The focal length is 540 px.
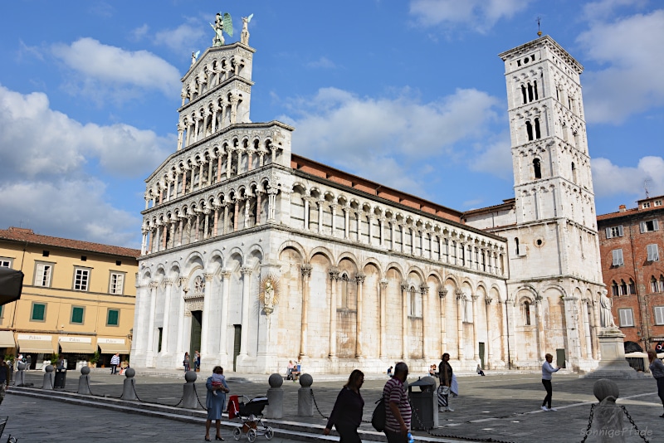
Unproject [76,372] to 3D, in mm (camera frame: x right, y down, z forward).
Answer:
(-17616, 10455, 36938)

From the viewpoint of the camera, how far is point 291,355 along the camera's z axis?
97.3 ft

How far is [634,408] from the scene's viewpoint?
1495 centimetres

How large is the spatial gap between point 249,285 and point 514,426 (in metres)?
20.9

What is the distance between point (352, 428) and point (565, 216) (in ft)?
142

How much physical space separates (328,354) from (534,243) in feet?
81.8

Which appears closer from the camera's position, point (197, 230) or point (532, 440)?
point (532, 440)

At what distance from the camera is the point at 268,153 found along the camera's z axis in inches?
1268

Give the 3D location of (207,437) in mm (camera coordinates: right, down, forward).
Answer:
(-2607, 4542, 11242)

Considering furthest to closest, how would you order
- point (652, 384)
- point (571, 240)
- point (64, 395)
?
point (571, 240), point (652, 384), point (64, 395)

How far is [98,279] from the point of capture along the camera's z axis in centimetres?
4666

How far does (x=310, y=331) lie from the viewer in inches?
1216

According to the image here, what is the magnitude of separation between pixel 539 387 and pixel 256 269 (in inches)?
626

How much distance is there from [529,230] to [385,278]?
18.6 m

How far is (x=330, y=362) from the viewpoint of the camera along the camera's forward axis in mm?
31031

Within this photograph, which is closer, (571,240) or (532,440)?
(532,440)

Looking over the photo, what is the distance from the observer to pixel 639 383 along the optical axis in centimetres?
2652

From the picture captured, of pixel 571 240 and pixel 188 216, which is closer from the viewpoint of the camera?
pixel 188 216

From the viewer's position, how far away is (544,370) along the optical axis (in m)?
15.1

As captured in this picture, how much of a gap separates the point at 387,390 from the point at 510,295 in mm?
43552

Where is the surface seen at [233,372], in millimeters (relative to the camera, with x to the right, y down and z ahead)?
(-5536, 8480, 30125)

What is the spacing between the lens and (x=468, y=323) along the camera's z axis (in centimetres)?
4350

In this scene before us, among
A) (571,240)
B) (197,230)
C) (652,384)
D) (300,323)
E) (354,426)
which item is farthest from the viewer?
(571,240)
